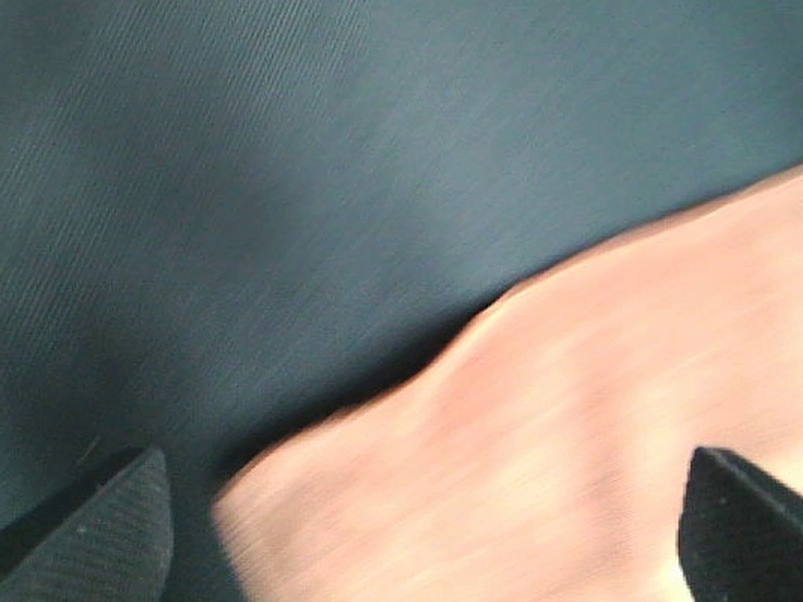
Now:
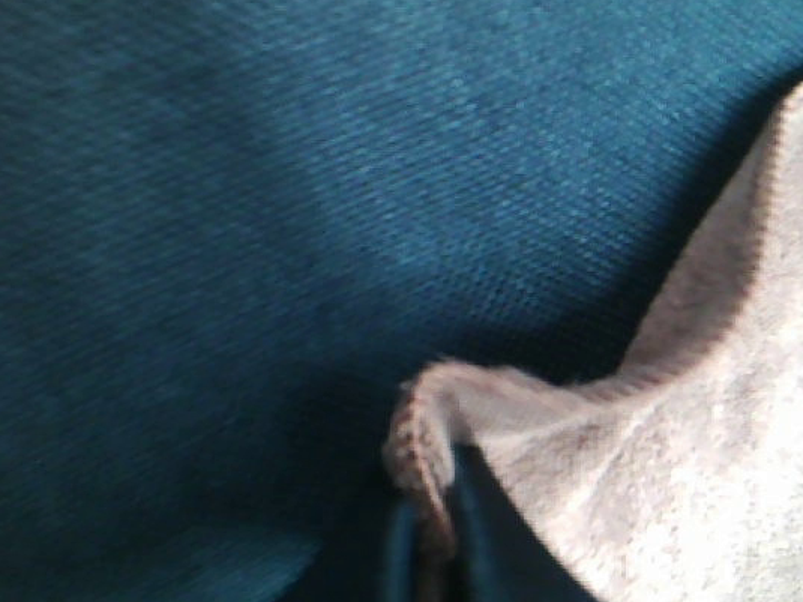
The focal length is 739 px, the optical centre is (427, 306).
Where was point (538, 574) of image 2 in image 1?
on the gripper
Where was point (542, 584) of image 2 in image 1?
on the gripper
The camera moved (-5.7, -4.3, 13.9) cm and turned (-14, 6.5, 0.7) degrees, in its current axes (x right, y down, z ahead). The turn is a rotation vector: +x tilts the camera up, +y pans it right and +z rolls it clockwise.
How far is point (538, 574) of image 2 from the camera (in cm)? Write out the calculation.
In image 1: it moves with the camera, so can't triangulate
Depth ≈ 8.0 cm
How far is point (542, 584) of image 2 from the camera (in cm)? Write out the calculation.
In image 1: it moves with the camera, so can't triangulate
Depth ≈ 7.8 cm
